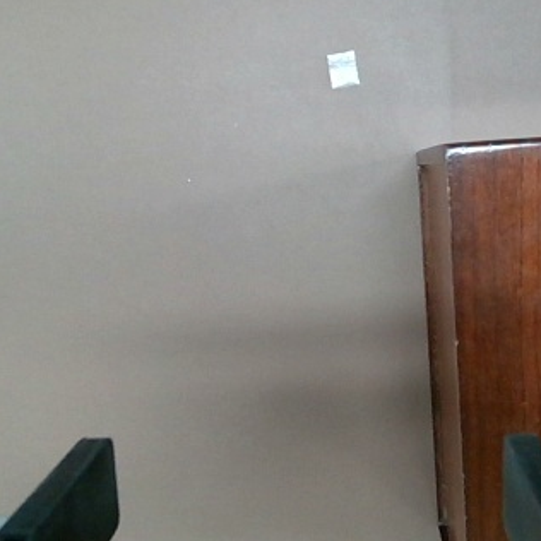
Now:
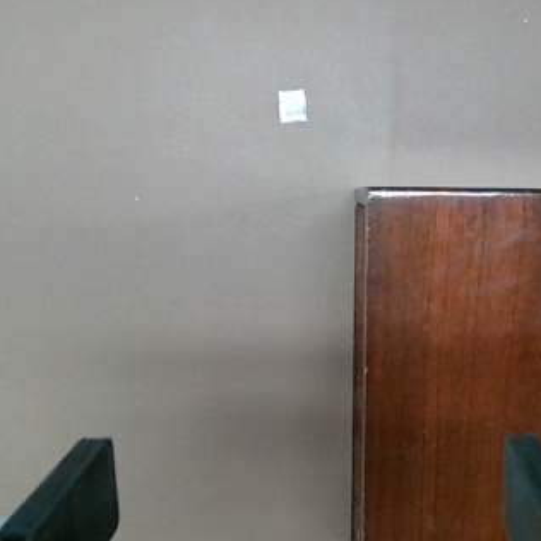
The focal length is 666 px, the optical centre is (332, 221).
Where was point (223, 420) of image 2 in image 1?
[296, 403]
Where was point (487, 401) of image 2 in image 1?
out of view
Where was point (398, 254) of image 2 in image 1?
[483, 214]
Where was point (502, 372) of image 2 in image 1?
out of view
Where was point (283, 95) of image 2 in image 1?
[332, 58]
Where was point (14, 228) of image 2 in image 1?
[67, 221]
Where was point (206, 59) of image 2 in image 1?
[249, 27]
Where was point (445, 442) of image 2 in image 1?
out of view
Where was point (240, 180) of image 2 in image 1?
[294, 153]
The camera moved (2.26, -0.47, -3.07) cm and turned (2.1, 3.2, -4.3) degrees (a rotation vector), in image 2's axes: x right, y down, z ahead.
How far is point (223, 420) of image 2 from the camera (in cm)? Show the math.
Match in image 1: (296, 403)
Lens distortion: small
With the camera's turn undone = (296, 403) rotated by (-2.1, -3.2, 4.3) degrees = (243, 426)
Shift in x = 243 - 223 = 20 px
Pixels from centre = 243 - 332 = -89 px
Depth = (focal length × move right - pixels from centre × move ahead) / shift = (666 × 2.26 - (-89) × (-3.07)) / 20 = (1505.16 - 273.23) / 20 = 1231.93 / 20 = 61.6 cm
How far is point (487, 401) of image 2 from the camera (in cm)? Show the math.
Match in image 1: out of view, so can't triangulate
Estimated depth ≈ 40.8 cm
